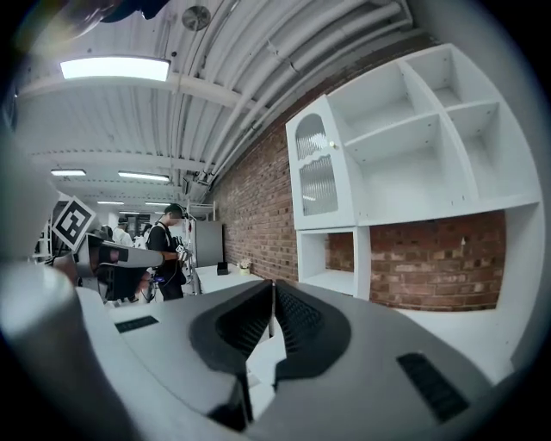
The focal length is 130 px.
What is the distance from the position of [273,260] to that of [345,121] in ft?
4.185

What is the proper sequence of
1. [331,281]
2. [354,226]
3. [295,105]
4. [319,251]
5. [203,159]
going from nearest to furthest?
[354,226], [331,281], [319,251], [295,105], [203,159]

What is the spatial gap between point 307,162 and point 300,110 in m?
0.885

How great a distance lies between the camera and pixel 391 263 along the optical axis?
0.523m

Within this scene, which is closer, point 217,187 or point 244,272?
point 244,272

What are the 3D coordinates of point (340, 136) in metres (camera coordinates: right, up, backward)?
(0.269, 0.334, -0.452)

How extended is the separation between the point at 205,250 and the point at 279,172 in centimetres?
200.9

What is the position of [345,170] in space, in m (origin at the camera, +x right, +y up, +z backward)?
(0.266, 0.176, -0.441)

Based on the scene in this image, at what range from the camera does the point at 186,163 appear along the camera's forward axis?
8.338ft

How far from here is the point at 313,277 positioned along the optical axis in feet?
2.025

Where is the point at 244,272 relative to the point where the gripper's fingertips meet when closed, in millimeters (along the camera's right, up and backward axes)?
(-363, -620, -1375)

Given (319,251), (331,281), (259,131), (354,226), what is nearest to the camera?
(354,226)

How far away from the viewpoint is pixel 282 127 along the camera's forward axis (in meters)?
1.217

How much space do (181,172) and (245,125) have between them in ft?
8.716

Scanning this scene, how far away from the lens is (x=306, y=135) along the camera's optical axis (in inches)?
23.30

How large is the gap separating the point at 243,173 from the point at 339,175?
1.705 meters

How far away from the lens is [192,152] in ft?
7.624

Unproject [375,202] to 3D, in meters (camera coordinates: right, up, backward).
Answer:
(0.497, 0.072, -0.546)

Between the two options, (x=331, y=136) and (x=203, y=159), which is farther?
(x=203, y=159)

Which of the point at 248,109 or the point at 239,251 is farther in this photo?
the point at 239,251

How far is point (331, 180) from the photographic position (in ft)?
1.614

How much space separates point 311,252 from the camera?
66.9 cm

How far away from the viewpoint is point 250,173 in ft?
5.601

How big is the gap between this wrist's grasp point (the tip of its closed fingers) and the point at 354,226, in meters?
0.432

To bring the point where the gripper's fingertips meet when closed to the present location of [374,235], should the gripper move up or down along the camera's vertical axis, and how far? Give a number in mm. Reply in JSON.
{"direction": "down", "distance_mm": 47}

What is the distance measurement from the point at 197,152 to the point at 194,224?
151.7 cm

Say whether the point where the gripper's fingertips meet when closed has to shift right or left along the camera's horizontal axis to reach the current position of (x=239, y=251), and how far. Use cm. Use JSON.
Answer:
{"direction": "left", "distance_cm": 53.9}
